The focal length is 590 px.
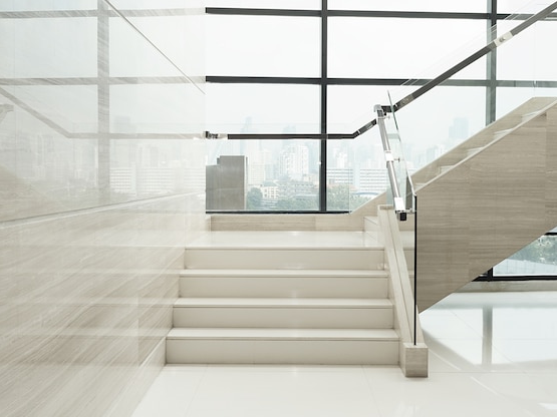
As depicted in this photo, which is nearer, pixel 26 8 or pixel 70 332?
pixel 26 8

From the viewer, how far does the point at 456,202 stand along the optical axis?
4.71 m

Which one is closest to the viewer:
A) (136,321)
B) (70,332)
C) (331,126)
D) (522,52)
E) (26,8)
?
(26,8)

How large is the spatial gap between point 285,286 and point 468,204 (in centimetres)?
159

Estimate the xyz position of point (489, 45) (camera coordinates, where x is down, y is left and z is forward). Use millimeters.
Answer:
(-1364, -1763, 4950)

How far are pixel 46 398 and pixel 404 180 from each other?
2.97m

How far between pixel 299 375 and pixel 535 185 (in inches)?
95.3

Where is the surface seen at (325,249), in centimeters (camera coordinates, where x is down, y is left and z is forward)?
(34, -39, 494)

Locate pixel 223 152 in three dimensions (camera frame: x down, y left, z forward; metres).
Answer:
(-0.63, 0.63, 6.75)

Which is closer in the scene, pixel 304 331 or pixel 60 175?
pixel 60 175

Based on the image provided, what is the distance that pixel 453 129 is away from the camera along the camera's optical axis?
202 inches

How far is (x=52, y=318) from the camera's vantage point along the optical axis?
215 cm

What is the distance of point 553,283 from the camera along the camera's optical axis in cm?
722

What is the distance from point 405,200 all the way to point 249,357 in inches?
61.5

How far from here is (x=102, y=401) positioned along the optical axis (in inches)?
108

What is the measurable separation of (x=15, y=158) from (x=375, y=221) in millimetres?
4416

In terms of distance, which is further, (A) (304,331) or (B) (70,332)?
(A) (304,331)

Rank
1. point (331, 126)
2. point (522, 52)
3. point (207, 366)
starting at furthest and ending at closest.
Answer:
1. point (331, 126)
2. point (522, 52)
3. point (207, 366)

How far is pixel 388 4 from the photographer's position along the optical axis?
7.37 meters

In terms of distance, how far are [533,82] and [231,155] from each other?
3305 mm

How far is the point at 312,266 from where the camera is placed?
4.94m

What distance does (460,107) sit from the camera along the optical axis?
202 inches

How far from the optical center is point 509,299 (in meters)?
6.66
